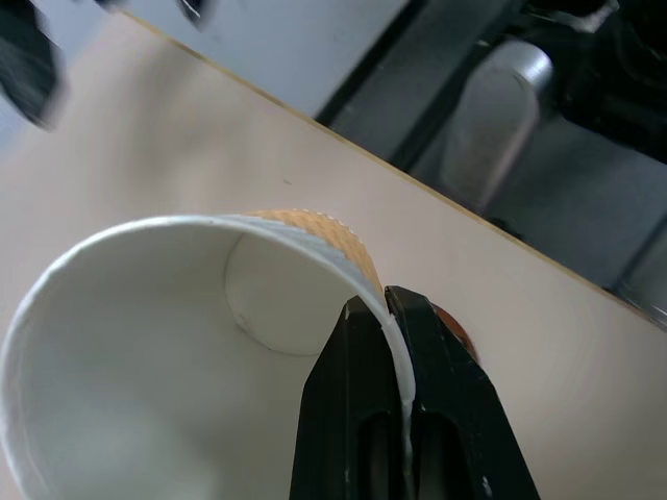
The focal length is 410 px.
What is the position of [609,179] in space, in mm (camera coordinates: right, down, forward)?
(567, -150, 837)

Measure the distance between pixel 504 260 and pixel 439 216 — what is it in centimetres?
5.3

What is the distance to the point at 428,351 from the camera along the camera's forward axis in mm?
65

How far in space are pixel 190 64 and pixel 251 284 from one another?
0.355 metres

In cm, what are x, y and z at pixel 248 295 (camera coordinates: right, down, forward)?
(-2.8, 1.4, 13.8)

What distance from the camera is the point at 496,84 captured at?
37.0cm

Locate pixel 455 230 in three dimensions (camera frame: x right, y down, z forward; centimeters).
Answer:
(8.3, -1.5, 28.0)

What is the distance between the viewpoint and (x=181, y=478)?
0.290 ft

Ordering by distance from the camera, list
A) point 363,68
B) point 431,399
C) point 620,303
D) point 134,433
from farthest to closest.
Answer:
point 363,68 → point 620,303 → point 134,433 → point 431,399

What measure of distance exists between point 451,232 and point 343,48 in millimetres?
763

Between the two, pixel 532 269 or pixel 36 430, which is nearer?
pixel 36 430

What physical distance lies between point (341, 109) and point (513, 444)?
1.013 m

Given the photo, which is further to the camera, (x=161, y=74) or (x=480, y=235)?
(x=161, y=74)

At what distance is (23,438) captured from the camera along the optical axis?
6.6cm

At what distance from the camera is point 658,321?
0.230 metres

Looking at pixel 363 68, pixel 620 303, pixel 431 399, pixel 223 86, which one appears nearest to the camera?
pixel 431 399

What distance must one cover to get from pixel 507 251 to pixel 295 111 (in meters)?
0.208

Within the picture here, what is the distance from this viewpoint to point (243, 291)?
13.7 cm

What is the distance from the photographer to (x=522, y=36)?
377 mm

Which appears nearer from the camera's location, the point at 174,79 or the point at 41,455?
the point at 41,455

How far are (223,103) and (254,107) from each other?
35 mm

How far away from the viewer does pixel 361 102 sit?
3.255 feet

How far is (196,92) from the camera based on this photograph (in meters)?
0.395
